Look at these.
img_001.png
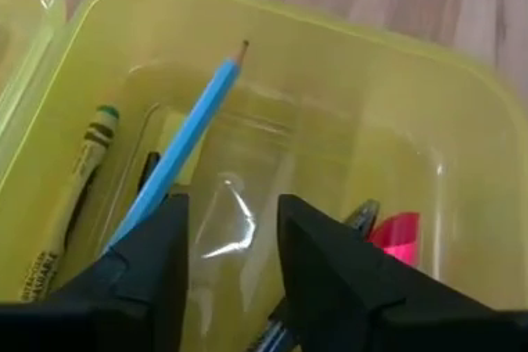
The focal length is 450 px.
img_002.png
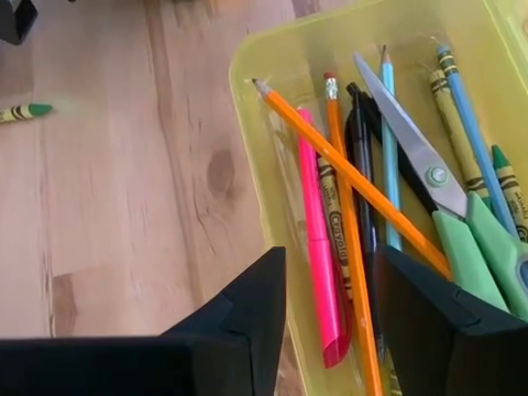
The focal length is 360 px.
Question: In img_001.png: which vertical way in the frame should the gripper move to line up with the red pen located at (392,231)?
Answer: down

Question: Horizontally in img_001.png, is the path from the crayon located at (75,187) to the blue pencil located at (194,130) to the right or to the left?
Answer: right

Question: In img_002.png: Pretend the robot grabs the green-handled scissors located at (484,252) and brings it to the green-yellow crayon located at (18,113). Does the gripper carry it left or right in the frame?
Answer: left

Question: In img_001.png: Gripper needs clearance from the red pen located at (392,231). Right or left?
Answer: left

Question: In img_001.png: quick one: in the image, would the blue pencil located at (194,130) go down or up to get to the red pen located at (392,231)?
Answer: down

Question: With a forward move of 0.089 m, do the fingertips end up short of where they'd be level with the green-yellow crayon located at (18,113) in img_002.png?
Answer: yes

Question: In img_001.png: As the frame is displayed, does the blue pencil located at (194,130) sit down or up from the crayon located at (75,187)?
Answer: up

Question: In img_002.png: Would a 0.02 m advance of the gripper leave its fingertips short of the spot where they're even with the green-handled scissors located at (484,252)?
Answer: yes

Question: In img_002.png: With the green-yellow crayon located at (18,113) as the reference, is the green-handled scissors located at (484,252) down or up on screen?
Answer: down

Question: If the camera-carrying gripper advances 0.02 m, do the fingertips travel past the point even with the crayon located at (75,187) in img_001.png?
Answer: no

